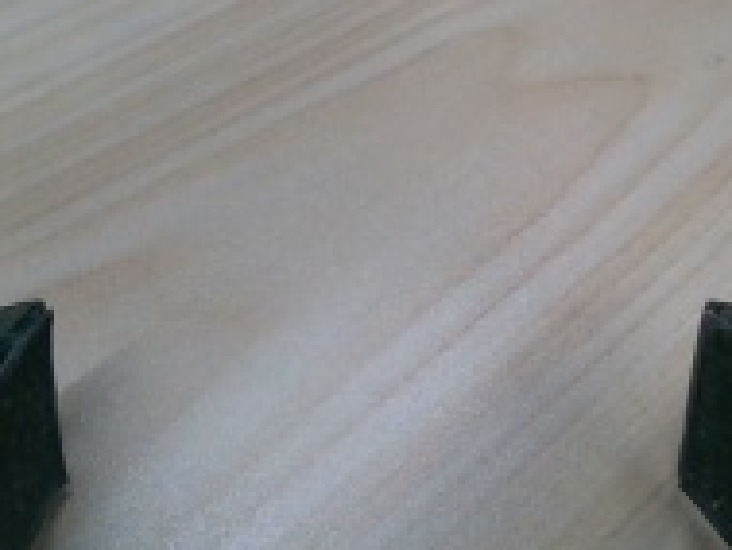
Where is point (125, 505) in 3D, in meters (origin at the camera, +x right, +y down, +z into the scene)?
(-0.029, 0.028, 0.099)

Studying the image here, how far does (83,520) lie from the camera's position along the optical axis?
0.318ft

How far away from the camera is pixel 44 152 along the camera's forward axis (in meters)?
0.124

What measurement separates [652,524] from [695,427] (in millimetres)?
18

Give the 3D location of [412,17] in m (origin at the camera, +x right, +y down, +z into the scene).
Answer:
(0.008, -0.045, 0.150)

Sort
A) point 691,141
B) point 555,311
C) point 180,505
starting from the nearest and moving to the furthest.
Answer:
point 180,505 < point 555,311 < point 691,141

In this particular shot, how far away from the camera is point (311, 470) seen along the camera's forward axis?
0.343ft

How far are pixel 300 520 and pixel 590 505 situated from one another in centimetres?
3.7

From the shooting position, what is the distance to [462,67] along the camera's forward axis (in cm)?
14.5

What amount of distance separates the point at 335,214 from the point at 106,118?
0.039 m

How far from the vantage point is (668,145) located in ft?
0.466

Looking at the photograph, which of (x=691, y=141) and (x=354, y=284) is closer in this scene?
(x=354, y=284)

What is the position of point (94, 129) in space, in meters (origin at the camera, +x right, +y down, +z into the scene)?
(-0.042, -0.022, 0.127)

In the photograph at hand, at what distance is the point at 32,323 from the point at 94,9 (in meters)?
0.078

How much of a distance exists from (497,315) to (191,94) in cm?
5.9

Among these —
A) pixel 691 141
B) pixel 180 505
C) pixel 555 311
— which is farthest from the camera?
pixel 691 141

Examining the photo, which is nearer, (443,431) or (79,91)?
(443,431)

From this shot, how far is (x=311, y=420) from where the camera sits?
0.354 feet

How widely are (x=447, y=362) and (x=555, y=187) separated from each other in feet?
0.119

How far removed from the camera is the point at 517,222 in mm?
129

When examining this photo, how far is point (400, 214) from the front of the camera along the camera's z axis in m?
0.127

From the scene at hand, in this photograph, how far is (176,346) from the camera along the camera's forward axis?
111 mm
